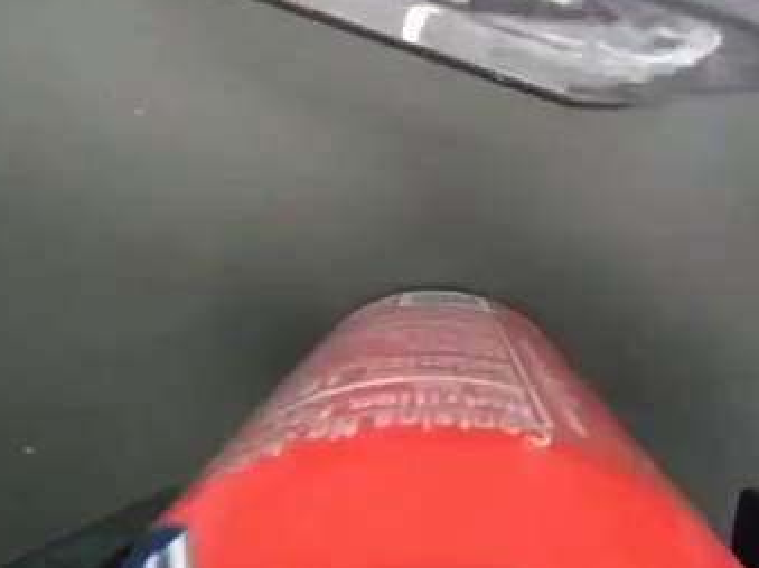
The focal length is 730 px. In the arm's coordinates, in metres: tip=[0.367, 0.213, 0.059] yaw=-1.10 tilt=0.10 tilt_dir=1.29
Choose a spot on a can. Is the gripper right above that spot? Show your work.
Can: at (437, 488)
Going straight down, the gripper lands at: (472, 387)
Error right in the picture ≈ -0.004 m
Error up in the picture ≈ 0.025 m, ignoring height (the point only appears below the landing spot because of the viewpoint)
Picture right, in the arm's axes = (cos(yaw), sin(yaw)) = (cos(-1.10), sin(-1.10)) = (0.454, -0.891)
Picture up, in the arm's axes = (-sin(yaw), cos(yaw)) = (0.891, 0.454)
Move = error right · picture right + error up · picture up = -0.004 · (0.454, -0.891) + 0.025 · (0.891, 0.454) = (0.020, 0.015) m
Target = tip + move = (0.367, 0.213) + (0.020, 0.015) = (0.387, 0.228) m
Distance to move = √(0.020² + 0.015²) = 0.025 m
Lined up (within 0.02 m)? 0.025 ≥ 0.02, so no
